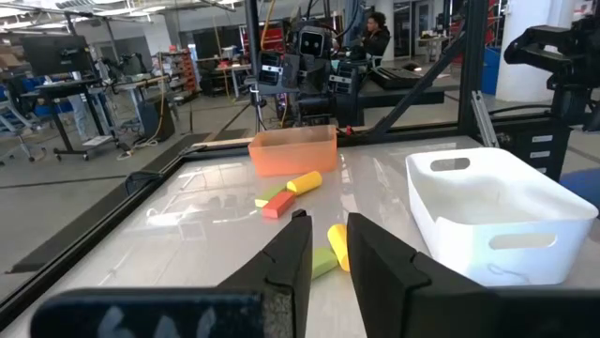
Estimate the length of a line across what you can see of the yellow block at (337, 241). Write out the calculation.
True size ≈ 4.4 cm
Edges: (336, 224), (339, 264)
Size in the image = √((339 - 336)² + (264 - 224)²) = 40 px
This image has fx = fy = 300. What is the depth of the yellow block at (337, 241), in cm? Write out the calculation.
Depth = focal length · true size / size in the image = 300 · 4.4 / 40 = 33.0 cm
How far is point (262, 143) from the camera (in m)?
0.622
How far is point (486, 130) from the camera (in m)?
0.568
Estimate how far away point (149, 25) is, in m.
3.956
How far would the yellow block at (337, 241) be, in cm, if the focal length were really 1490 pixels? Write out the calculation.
Depth = focal length · true size / size in the image = 1490 · 4.4 / 40 = 163.9 cm
